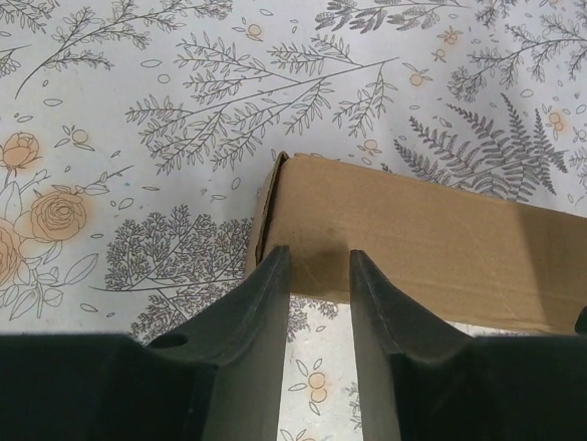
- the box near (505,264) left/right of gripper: Right
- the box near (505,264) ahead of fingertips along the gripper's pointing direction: 1.1 cm
